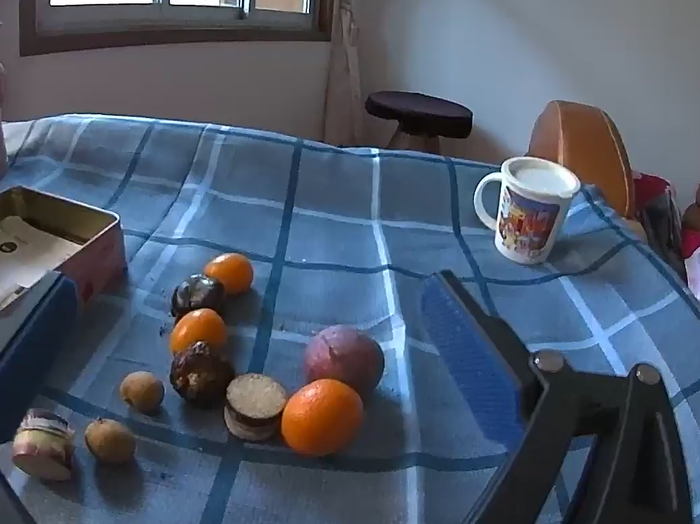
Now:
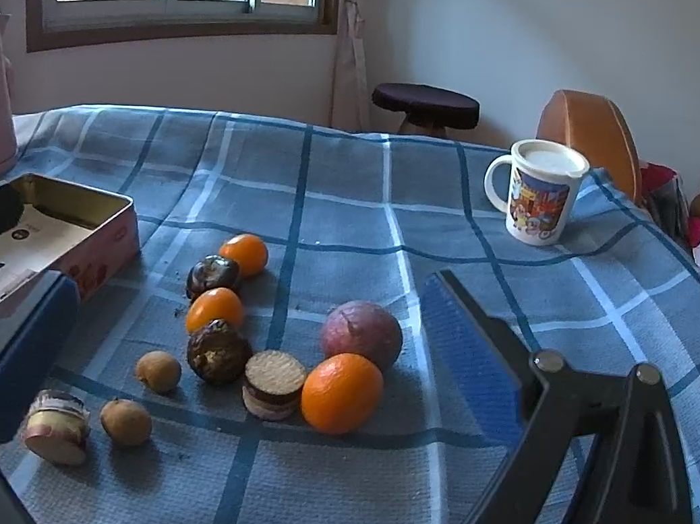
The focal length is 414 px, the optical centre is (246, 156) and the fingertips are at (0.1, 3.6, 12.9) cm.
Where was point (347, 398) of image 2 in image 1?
[327, 423]
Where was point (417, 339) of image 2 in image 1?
[400, 362]
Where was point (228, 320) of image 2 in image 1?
[210, 342]
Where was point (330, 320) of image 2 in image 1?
[313, 344]
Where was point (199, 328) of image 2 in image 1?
[182, 349]
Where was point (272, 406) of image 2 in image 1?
[252, 428]
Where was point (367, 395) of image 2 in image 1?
[347, 420]
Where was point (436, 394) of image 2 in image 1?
[417, 418]
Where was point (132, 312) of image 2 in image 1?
[118, 329]
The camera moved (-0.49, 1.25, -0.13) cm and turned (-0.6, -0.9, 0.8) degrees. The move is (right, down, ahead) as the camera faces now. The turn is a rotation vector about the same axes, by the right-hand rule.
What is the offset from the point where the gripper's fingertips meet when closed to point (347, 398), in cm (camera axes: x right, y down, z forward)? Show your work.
In image 1: (327, 423)
Lens distortion: too large to triangulate
Estimated depth ≈ 17.6 cm
Right of the camera ≈ 5.0 cm
Down from the camera ≈ 12.1 cm
From the fingertips = (right, down, depth) - fingertips = (5.0, 12.1, 17.6) - (0.1, 3.6, 12.9) = (4.9, 8.5, 4.7) cm
Would the fingertips close on that exact spot? no
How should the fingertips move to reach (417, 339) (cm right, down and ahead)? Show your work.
In image 1: (400, 362)
Lens distortion: too large to triangulate
Estimated depth ≈ 24.8 cm
Right of the camera ≈ 11.8 cm
Down from the camera ≈ 12.7 cm
From the fingertips = (right, down, depth) - fingertips = (11.8, 12.7, 24.8) - (0.1, 3.6, 12.9) = (11.7, 9.1, 11.9) cm
Would the fingertips close on that exact spot? no
